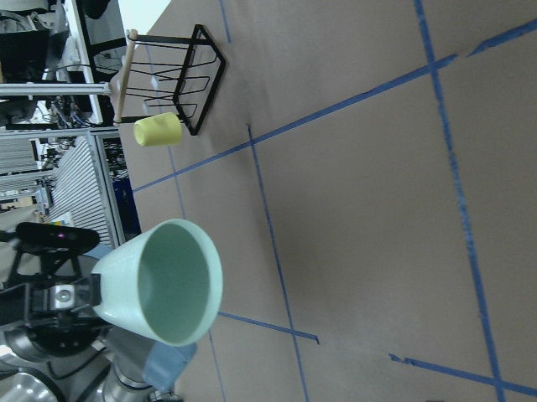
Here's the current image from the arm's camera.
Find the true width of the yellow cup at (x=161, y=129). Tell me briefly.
Maybe 2.6in.
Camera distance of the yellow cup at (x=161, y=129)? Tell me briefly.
Depth: 33.3in.
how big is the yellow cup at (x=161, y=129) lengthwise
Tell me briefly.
3.9in end to end.
